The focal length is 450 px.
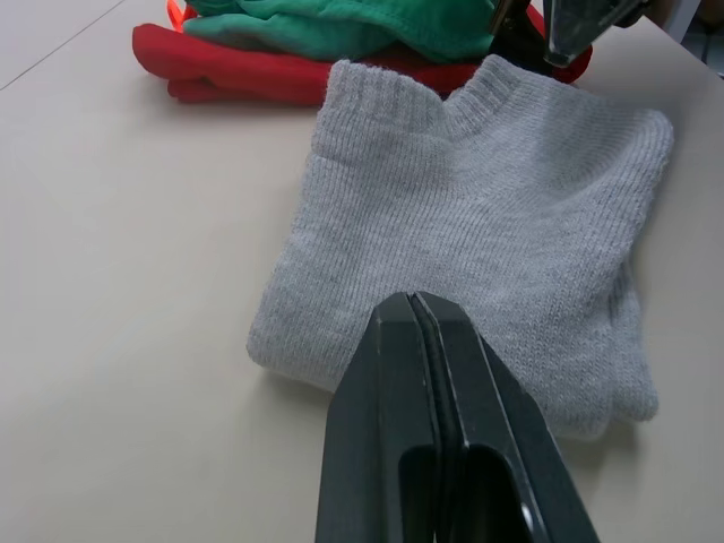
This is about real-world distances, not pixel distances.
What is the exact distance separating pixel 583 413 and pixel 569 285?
0.028m

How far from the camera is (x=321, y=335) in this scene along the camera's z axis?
0.328 ft

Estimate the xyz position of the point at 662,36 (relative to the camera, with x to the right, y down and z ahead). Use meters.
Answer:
(0.171, -0.132, 0.248)

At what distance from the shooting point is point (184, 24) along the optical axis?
7.71 inches

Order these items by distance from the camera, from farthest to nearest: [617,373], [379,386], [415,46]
[415,46] > [617,373] > [379,386]

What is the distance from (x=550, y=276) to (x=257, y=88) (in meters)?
0.152

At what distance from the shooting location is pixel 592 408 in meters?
0.090

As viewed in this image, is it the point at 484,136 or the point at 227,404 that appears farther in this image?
the point at 484,136

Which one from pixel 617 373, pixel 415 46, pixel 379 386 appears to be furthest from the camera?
pixel 415 46

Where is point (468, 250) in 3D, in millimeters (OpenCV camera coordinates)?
(28, -5, 114)

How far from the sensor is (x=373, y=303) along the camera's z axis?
4.08 inches

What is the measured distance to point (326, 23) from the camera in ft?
0.617

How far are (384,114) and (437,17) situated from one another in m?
0.094

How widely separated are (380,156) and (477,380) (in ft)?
0.242

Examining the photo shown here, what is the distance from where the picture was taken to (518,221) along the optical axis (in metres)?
0.121

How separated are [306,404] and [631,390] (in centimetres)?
7.1

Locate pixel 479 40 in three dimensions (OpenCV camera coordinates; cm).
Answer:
(5.1, -9.9, 18.9)

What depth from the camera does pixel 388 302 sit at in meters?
0.084

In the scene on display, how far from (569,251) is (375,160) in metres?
0.055

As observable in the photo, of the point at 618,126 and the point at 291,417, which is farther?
the point at 618,126

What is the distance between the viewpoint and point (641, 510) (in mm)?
95

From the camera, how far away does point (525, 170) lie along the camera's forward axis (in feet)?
0.448

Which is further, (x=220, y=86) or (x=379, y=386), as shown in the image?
(x=220, y=86)
